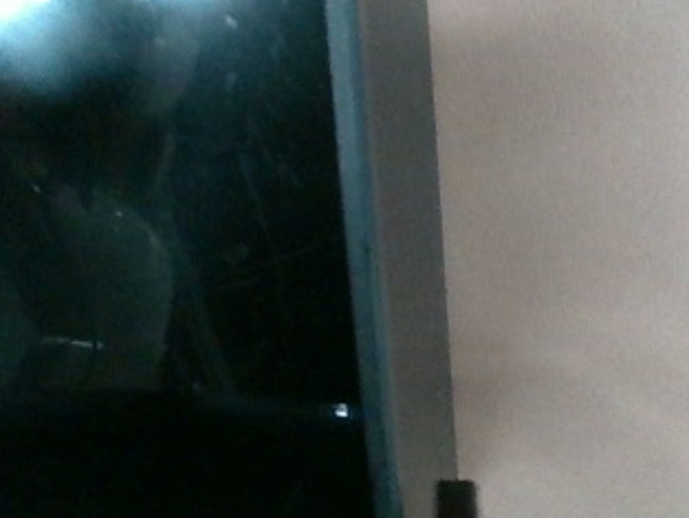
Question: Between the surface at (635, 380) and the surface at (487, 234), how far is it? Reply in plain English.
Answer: Between the surface at (487, 234) and the surface at (635, 380), the distance is 2.1 in.

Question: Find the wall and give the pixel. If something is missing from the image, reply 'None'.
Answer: (379, 195)

